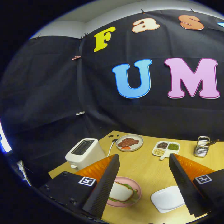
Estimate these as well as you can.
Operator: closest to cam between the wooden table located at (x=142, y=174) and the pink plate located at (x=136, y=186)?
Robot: pink plate
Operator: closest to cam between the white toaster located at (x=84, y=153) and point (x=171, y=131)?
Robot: white toaster located at (x=84, y=153)
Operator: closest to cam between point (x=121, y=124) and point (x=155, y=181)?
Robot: point (x=155, y=181)
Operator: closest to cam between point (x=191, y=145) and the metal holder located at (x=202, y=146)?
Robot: metal holder located at (x=202, y=146)
